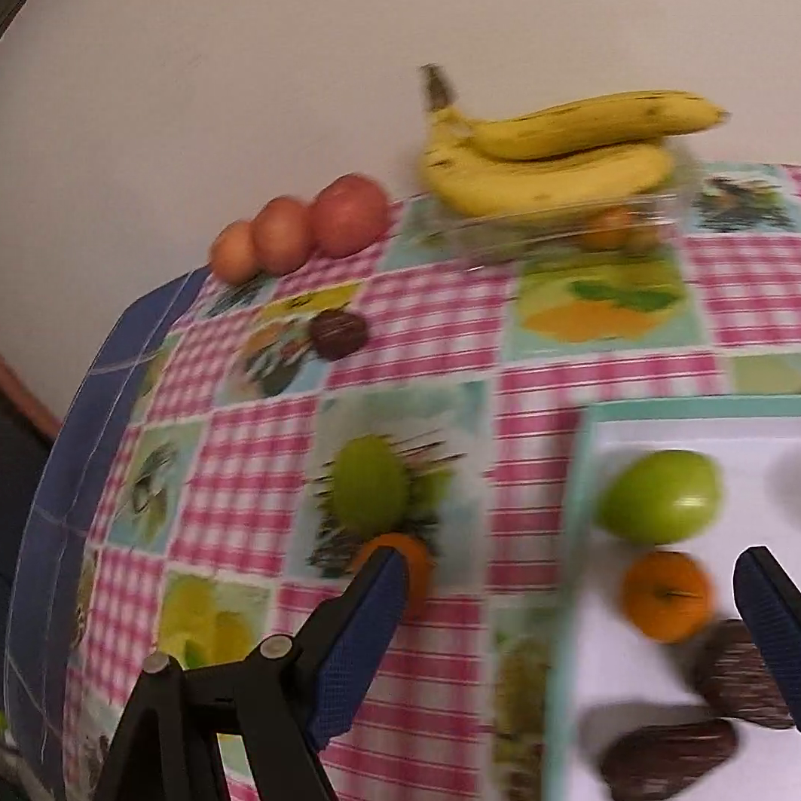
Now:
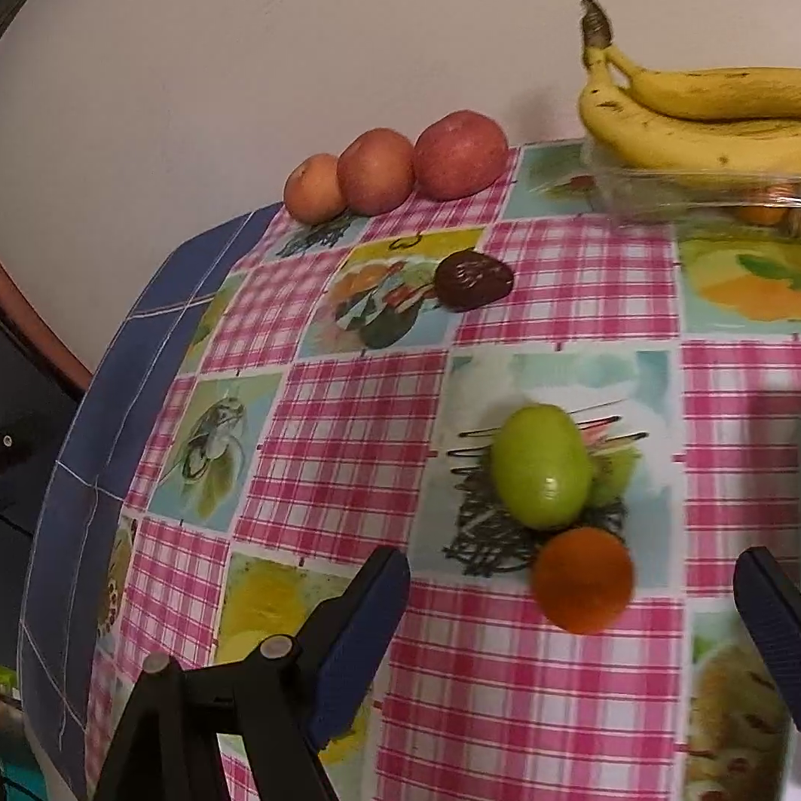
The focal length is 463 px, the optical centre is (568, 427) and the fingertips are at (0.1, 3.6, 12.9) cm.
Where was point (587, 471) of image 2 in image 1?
[403, 490]
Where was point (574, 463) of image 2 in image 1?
[387, 484]
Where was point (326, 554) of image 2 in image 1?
[231, 566]
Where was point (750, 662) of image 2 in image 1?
[543, 654]
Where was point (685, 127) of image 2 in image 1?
[516, 170]
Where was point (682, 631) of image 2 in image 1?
[484, 624]
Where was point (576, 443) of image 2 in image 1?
[391, 467]
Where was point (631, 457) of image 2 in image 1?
[445, 475]
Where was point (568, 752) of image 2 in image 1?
[393, 726]
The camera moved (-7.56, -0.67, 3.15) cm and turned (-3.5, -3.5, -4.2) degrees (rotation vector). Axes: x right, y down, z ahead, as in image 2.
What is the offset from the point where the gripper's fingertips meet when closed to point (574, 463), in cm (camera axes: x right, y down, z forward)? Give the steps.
Match in image 1: (387, 484)
Lens distortion: too large to triangulate
Depth ≈ 17.5 cm
Right of the camera = (x - centre x) * depth / focal length = (574 - 568) * 17.5 / 463 = 0.2 cm
Down from the camera = (y - centre y) * depth / focal length = (463 - 427) * 17.5 / 463 = 1.4 cm
Offset = (right, down, depth) - fingertips = (0.2, 1.4, 17.5) - (0.1, 3.6, 12.9) = (0.1, -2.2, 4.6) cm
Between the fingers? no
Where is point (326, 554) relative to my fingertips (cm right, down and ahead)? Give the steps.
Match in image 1: (231, 566)
Lens distortion: too large to triangulate
Depth ≈ 19.9 cm
Right of the camera ≈ -11.9 cm
Down from the camera ≈ 6.2 cm
Offset = (right, down, depth) - fingertips = (-11.9, 6.2, 19.9) - (0.1, 3.6, 12.9) = (-12.0, 2.6, 7.0) cm
Between the fingers? no
